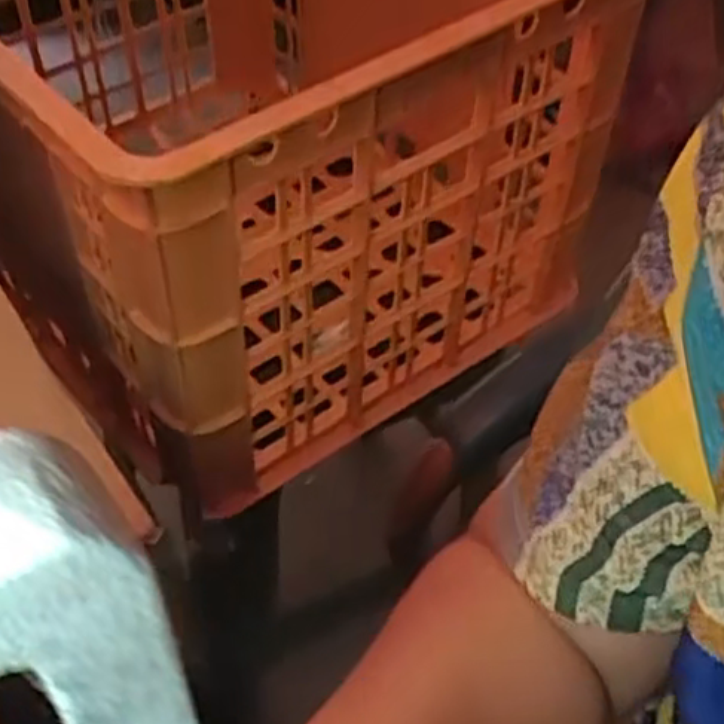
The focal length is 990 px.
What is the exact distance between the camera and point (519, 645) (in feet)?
1.063

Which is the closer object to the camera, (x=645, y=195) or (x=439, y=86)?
(x=439, y=86)

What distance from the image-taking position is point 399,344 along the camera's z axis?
2.271 ft

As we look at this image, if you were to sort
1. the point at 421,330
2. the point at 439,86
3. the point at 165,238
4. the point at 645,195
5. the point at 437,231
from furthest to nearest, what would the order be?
the point at 645,195 > the point at 421,330 > the point at 437,231 > the point at 439,86 > the point at 165,238

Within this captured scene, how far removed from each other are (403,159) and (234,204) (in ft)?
0.379

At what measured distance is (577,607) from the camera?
0.329m

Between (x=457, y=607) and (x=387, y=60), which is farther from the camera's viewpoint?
(x=387, y=60)

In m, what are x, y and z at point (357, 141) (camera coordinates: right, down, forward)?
(-0.003, -0.112, 0.519)

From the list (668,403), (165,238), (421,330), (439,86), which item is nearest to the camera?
(668,403)

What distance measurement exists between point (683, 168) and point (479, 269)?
41.8 cm

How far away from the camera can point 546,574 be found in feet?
1.077

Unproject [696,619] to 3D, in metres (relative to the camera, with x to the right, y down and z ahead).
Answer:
(0.097, 0.076, 0.295)

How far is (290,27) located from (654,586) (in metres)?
0.767

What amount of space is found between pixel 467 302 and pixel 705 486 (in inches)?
17.30

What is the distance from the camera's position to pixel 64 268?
27.12 inches

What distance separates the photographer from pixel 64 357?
694 millimetres

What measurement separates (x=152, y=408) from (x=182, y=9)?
0.514 meters

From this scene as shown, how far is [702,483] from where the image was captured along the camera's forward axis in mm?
279

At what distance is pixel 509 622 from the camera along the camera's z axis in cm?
32.6

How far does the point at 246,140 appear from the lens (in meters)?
0.453

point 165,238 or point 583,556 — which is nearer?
point 583,556

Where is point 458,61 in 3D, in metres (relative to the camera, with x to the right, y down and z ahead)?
(0.047, -0.151, 0.522)

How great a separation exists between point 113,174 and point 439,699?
0.273 m
